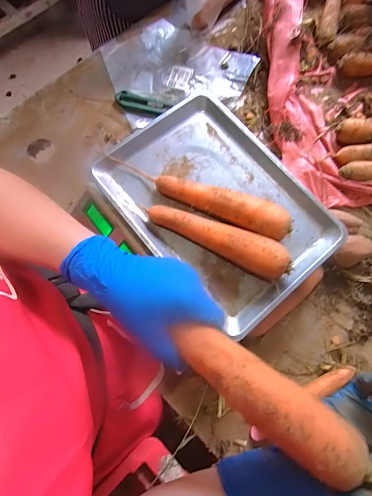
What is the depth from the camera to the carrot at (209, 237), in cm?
43.3
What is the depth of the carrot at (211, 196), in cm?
45.0
